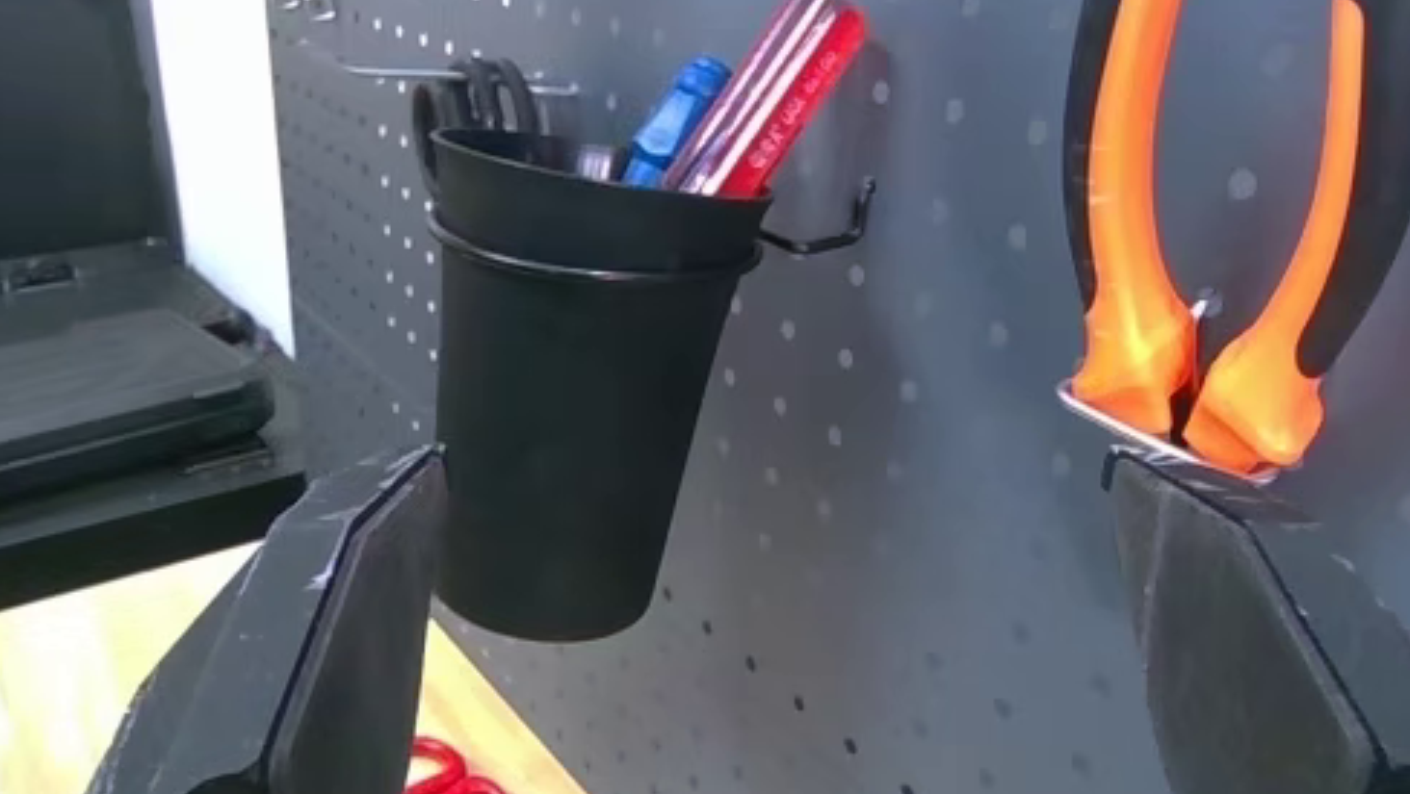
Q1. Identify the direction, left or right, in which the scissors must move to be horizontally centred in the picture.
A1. Right.

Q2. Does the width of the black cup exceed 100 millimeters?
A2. No.

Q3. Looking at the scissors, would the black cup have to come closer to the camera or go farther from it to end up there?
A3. Farther.

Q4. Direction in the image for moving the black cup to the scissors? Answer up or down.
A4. Down.

